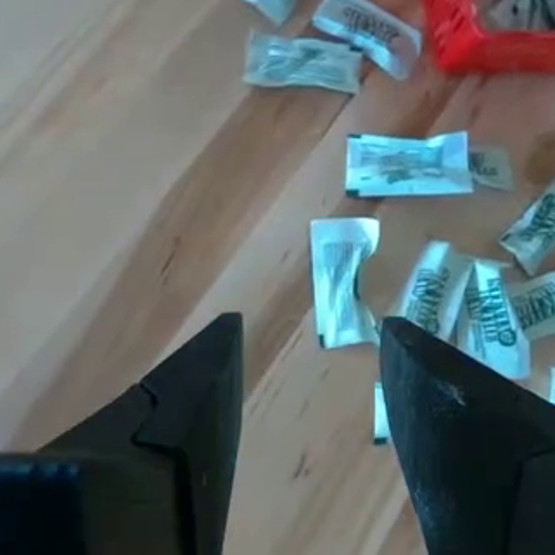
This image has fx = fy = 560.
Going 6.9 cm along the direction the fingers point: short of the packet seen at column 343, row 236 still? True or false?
True.
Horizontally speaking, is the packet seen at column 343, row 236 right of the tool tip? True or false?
True.
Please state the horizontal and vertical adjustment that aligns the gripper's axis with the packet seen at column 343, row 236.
Right by 2.5 cm, down by 3.2 cm.
